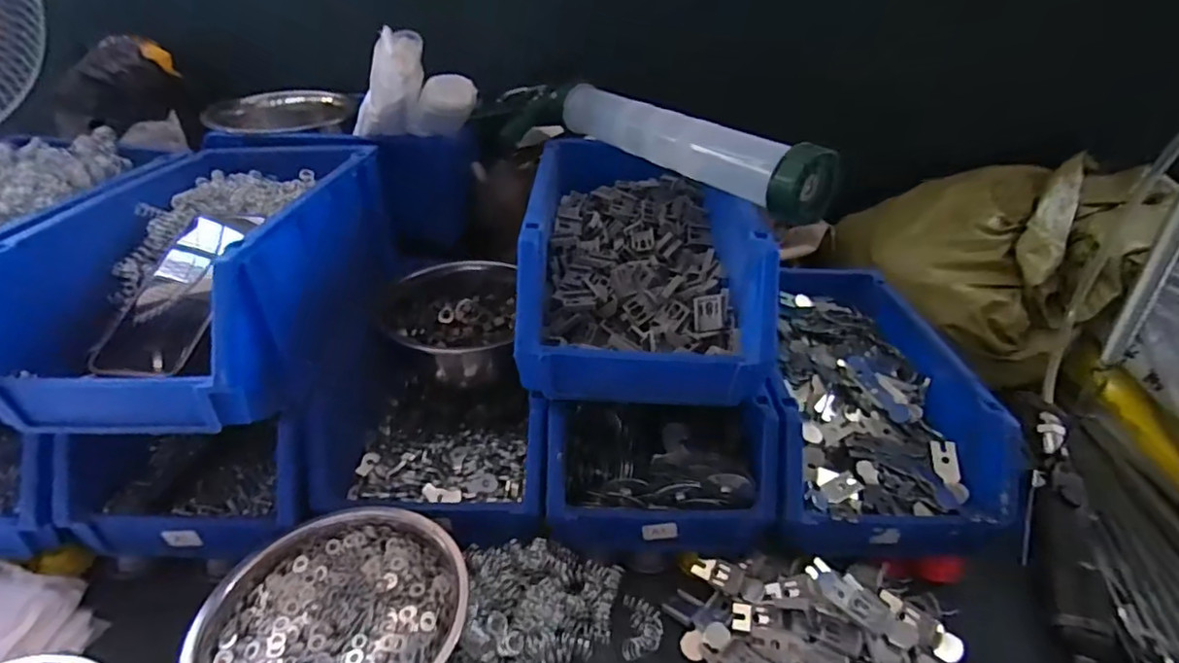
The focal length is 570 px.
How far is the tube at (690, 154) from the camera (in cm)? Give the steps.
Endpoints: (562, 121), (835, 192)
Actual span ≈ 28.8 cm
Apparent span = sqrt((835 - 562)^2 + (192 - 121)^2) = 282 px
Depth = focal length * actual span / apparent span = 570 * 28.8 / 282 = 58.2 cm
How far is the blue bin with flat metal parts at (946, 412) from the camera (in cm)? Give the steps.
Endpoints: (872, 270), (872, 558)
Actual span ≈ 30.9 cm
Apparent span = 558 - 270 = 288 px
Depth = focal length * actual span / apparent span = 570 * 30.9 / 288 = 61.2 cm
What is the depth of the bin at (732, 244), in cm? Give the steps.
Endpoints: (606, 144), (606, 401)
Actual span ≈ 25.2 cm
Apparent span = 401 - 144 = 257 px
Depth = focal length * actual span / apparent span = 570 * 25.2 / 257 = 55.9 cm
